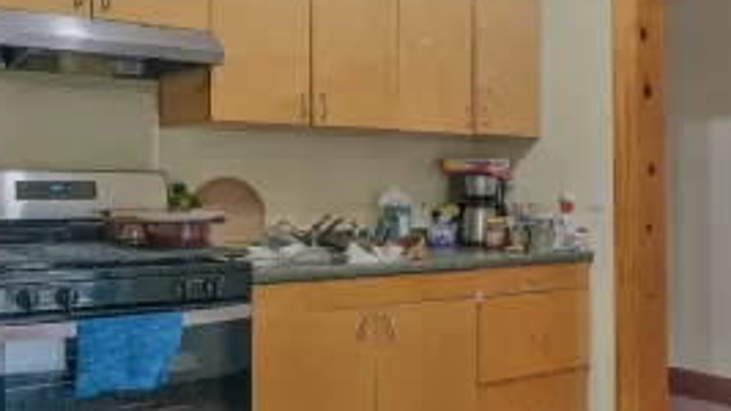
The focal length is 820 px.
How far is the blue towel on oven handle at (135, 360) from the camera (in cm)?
230.3
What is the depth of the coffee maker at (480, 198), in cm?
370.7
